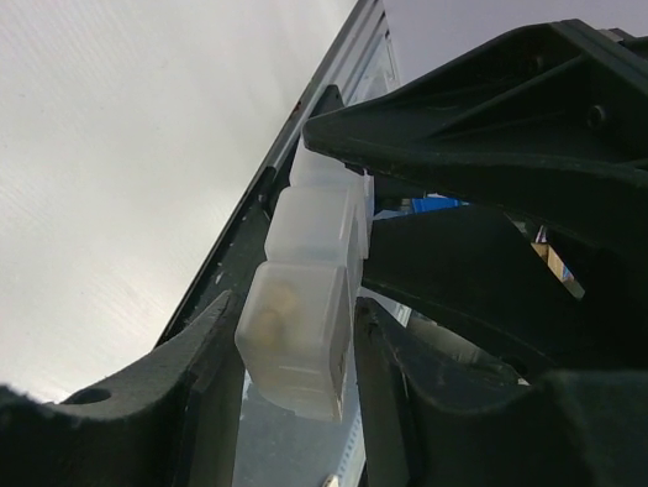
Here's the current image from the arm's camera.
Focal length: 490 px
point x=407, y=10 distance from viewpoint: 703 millimeters
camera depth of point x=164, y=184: 363 millimeters
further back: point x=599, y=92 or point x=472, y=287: point x=472, y=287
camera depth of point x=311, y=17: 534 millimeters
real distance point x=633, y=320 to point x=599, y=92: 63 millimeters
